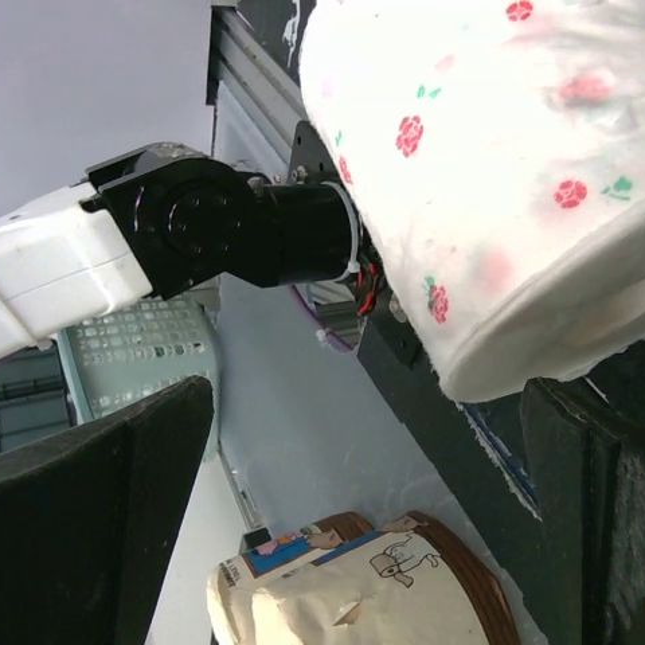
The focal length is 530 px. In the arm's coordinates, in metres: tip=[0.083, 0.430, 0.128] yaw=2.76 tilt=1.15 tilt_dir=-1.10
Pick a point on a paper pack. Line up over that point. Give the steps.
Paper pack: pixel (354, 591)
Going straight down, the gripper lands at: (606, 338)
Offset right in the image: about -0.080 m
Offset up in the image: about -0.142 m
Image right, in the arm's axes = (cos(yaw), sin(yaw)) = (cos(2.76), sin(2.76)) = (-0.928, 0.372)
Image up, in the arm's axes = (-sin(yaw), cos(yaw)) = (-0.372, -0.928)
Move = offset right * image right + offset up * image up = -0.080 * (-0.928, 0.372) + (-0.142) * (-0.372, -0.928) = (0.127, 0.102) m
Goal = tip + move = (0.083, 0.430) + (0.127, 0.102) = (0.210, 0.532) m
Length of the move = sqrt(0.127^2 + 0.102^2) = 0.163 m
Lined up before moving (within 0.02 m)? 0.163 >= 0.02, so no
